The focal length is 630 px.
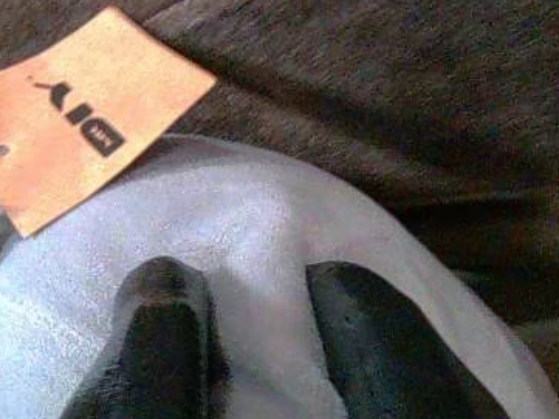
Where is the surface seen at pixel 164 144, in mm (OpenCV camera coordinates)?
(-26, -15, 141)

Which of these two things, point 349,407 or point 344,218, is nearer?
point 349,407

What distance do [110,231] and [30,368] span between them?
0.101 feet

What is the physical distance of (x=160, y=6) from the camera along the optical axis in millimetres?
137

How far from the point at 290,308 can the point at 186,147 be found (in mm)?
65

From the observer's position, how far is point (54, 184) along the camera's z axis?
5.21 inches

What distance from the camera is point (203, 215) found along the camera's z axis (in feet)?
0.374

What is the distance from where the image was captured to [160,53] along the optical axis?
144 mm

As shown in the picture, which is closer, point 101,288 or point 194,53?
point 101,288

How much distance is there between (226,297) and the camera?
89 mm

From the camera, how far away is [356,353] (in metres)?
0.070

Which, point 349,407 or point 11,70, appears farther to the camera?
point 11,70

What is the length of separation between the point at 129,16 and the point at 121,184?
0.137 feet

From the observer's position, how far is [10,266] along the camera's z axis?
0.421 ft

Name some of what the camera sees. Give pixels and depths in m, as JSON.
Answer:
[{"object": "orange tag", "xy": [67, 118], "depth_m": 0.144}]

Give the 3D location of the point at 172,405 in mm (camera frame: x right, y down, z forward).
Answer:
(-11, 20, 60)

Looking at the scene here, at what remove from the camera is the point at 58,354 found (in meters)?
0.111
